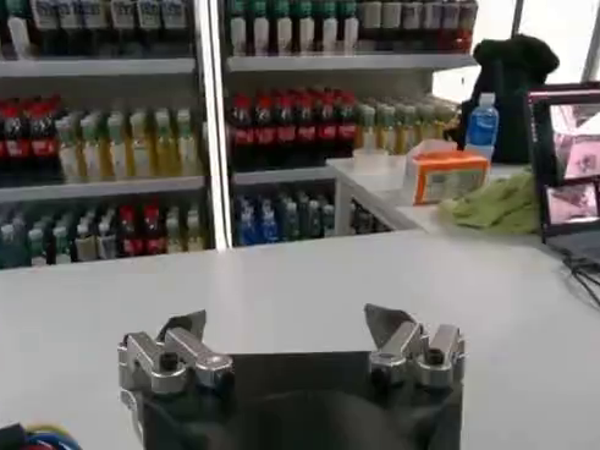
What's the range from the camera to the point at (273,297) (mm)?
494
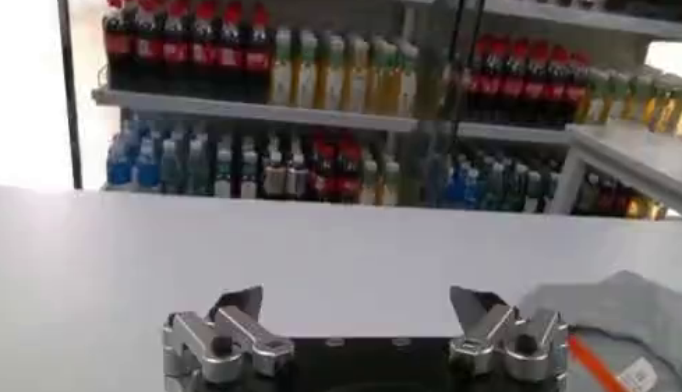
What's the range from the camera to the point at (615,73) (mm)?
1458
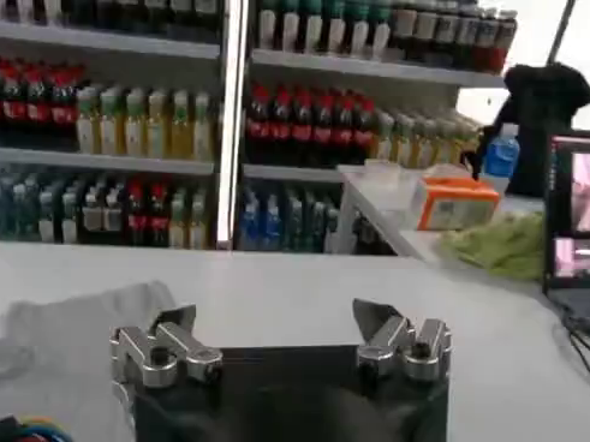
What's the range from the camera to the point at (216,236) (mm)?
1317
